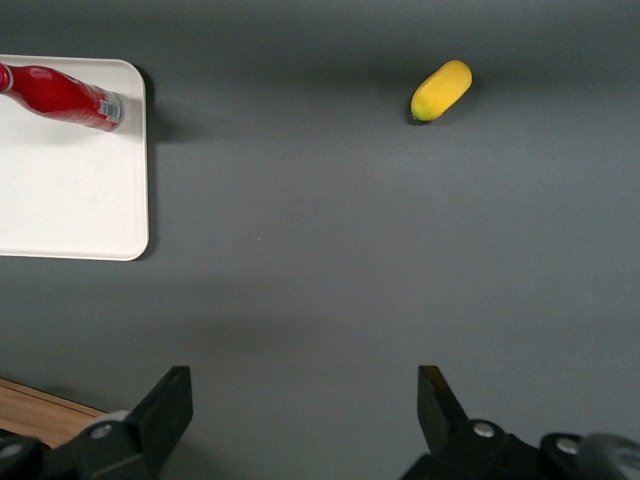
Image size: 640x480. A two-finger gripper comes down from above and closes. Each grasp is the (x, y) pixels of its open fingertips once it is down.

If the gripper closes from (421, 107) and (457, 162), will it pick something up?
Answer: No

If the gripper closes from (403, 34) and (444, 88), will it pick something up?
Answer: No

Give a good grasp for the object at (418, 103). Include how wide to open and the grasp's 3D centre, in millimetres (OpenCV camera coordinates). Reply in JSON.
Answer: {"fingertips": [[420, 74], [453, 112]], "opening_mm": 64, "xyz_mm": [144, -188, 489]}

